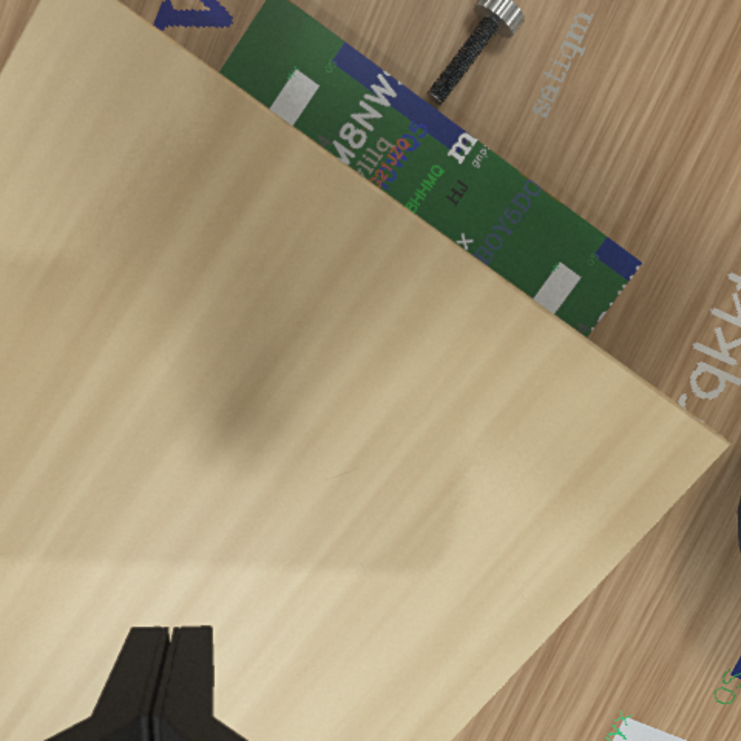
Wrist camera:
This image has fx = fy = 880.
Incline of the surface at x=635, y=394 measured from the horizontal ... 10°
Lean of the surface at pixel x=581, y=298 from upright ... 90°
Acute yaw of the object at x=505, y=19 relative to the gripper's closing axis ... 52°
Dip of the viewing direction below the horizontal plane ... 78°
